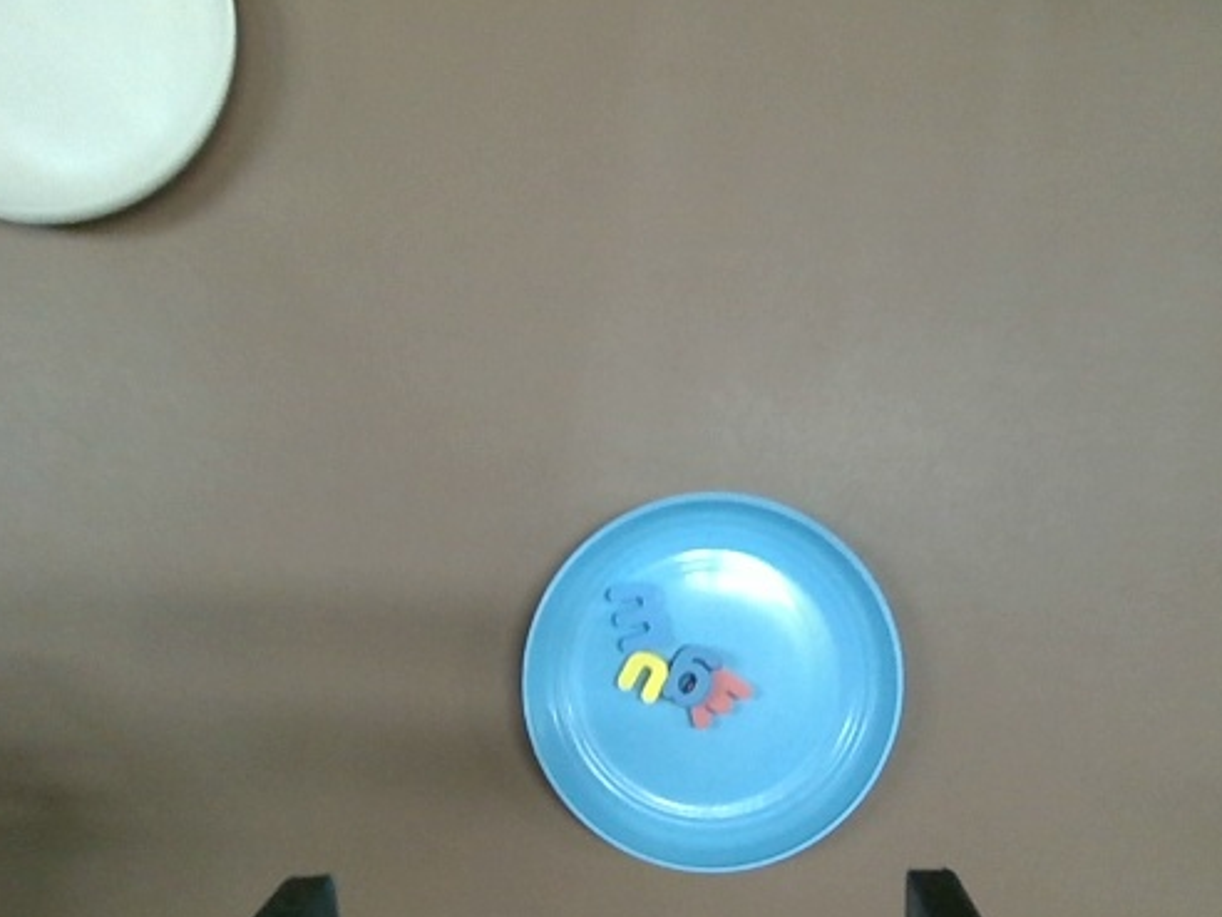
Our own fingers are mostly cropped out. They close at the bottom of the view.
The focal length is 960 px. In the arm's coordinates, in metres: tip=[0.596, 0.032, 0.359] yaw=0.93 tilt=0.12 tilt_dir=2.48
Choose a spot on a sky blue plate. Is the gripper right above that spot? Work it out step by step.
Sky blue plate: pixel (714, 657)
Spot straight below the gripper: (662, 651)
Gap right in the picture: about 0.028 m
Gap up in the picture: about -0.004 m
Picture right, in the arm's axes = (cos(yaw), sin(yaw)) = (cos(0.93), sin(0.93)) = (0.598, 0.802)
Picture up, in the arm's axes = (-sin(yaw), cos(yaw)) = (-0.802, 0.598)
Move = gap right * picture right + gap up * picture up = 0.028 * (0.598, 0.802) + (-0.004) * (-0.802, 0.598) = (0.020, 0.020) m
New position = tip + move = (0.596, 0.032) + (0.020, 0.020) = (0.616, 0.052) m
Distance to move = sqrt(0.020^2 + 0.020^2) = 0.028 m
Lined up (within 0.02 m)? 0.028 >= 0.02, so no
